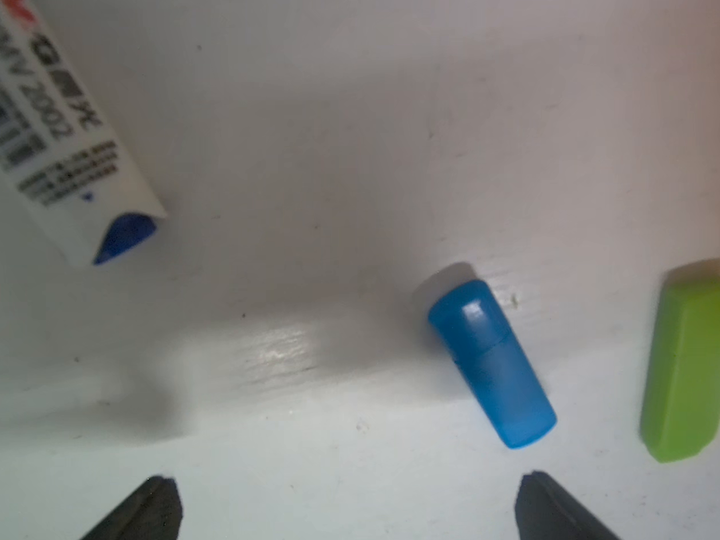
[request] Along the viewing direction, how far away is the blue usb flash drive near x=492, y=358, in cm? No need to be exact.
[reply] I'd say 10 cm.
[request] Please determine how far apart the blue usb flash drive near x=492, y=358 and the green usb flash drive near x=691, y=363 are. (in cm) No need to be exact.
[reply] I'd say 6 cm.
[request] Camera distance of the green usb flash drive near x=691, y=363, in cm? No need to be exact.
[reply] Looks like 11 cm.
